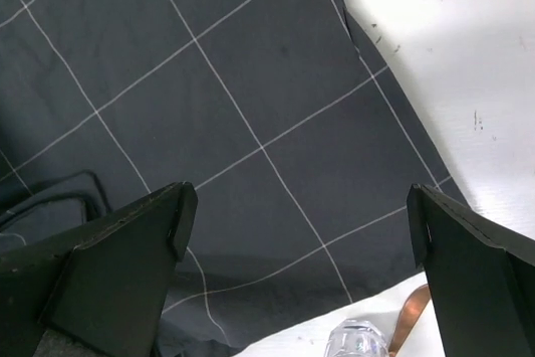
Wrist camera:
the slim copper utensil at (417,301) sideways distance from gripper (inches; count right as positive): 3
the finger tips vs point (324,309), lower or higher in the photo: higher
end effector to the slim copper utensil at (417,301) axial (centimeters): 2
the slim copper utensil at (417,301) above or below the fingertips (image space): below
